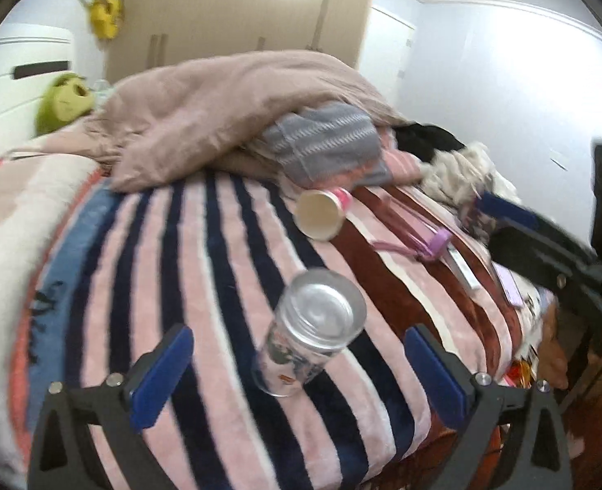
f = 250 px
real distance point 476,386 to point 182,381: 23.9 cm.
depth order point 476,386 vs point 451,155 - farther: Point 451,155.
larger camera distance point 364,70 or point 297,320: Point 364,70.
